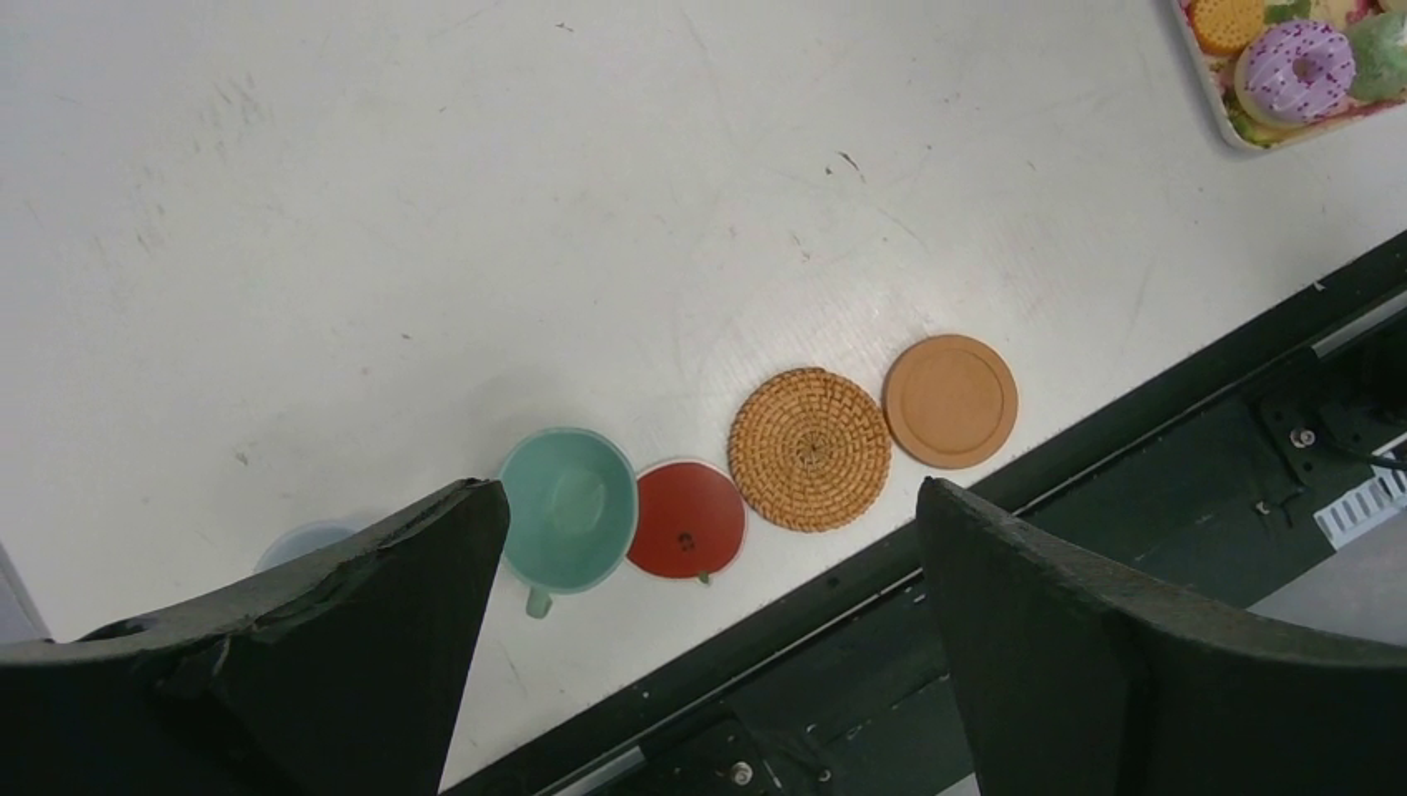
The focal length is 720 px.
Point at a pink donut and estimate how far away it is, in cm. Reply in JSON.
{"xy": [1296, 67], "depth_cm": 47.0}
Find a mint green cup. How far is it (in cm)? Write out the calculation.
Location: (569, 473)
Edges: (566, 428), (573, 592)
Apparent span = √((573 − 566)² + (592 − 428)²) = 164 px
Physical span ≈ 9.7 cm
Depth = focal length × physical span / apparent span = 720 × 9.7 / 164 = 42.6 cm
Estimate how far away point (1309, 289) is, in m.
0.500
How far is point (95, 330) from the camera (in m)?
0.476
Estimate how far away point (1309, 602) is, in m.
0.480
